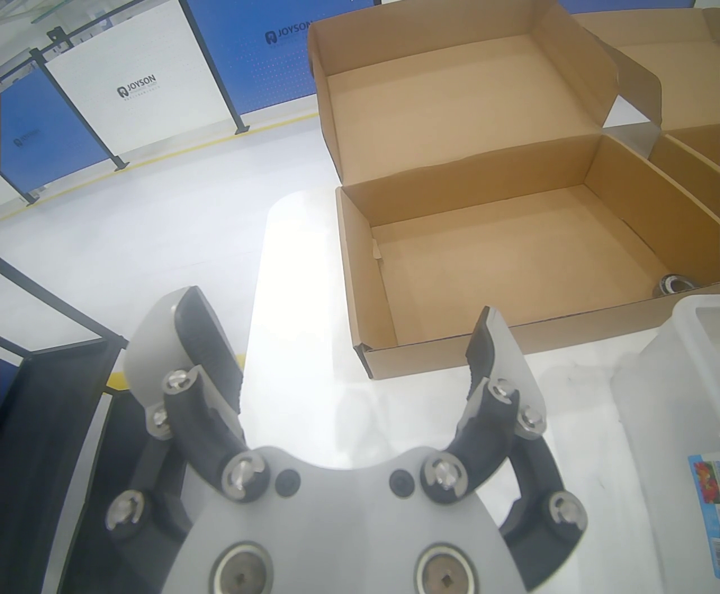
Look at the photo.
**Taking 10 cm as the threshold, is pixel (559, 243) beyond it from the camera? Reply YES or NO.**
YES

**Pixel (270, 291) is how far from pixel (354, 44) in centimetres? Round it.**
36 cm

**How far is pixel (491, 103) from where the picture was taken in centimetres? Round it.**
32 cm

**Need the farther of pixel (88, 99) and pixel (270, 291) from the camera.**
pixel (88, 99)

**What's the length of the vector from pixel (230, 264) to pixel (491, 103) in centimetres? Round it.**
145 cm

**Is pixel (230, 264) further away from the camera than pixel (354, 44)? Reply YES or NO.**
YES

